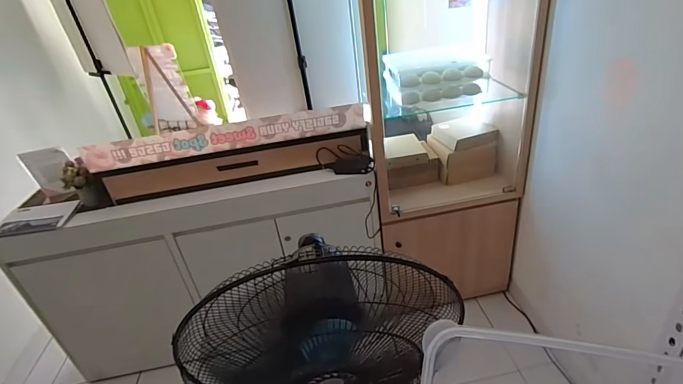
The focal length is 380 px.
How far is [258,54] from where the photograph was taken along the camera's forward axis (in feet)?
6.402

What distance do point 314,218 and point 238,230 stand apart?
29.4cm

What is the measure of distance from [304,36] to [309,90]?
0.806 ft

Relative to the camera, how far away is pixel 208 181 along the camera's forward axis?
5.067 ft

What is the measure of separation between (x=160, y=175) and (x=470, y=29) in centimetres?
179.2

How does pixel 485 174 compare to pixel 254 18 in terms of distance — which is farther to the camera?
pixel 254 18

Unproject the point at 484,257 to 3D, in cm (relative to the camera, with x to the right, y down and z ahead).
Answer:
(64.0, 29.3, 170.0)

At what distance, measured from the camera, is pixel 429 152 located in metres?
1.720

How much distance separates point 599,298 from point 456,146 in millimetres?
728

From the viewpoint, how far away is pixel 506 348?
1.570 m

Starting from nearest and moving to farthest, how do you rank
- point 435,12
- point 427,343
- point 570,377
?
point 427,343
point 570,377
point 435,12

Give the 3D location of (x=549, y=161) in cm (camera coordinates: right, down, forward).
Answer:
(76.0, -11.1, 137.2)

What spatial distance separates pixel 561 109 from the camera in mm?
1262

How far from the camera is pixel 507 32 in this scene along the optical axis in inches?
54.66

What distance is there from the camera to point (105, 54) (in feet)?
7.863

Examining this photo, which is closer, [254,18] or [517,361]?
[517,361]

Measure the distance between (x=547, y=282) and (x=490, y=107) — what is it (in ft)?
2.587

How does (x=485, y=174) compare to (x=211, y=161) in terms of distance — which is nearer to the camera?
(x=211, y=161)

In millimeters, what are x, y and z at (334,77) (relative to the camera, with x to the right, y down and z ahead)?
(-33, -560, 1862)

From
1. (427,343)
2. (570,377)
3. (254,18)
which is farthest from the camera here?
(254,18)

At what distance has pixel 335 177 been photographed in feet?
4.871

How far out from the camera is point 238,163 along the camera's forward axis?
1.487m

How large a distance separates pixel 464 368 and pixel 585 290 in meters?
0.575
